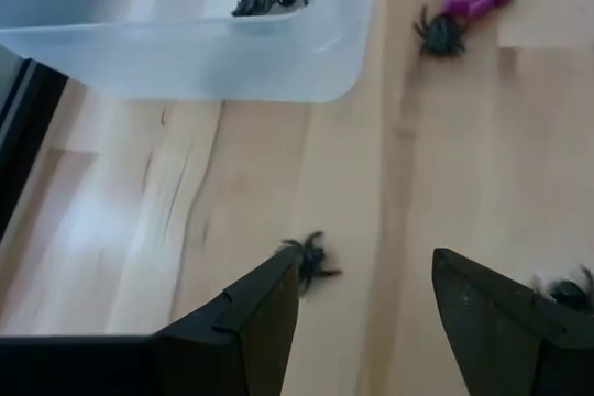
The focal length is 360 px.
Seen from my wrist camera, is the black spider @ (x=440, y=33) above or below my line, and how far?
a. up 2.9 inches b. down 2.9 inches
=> a
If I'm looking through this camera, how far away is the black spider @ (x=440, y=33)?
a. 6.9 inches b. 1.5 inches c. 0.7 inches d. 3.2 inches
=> a
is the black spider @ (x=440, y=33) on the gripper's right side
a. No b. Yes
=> b
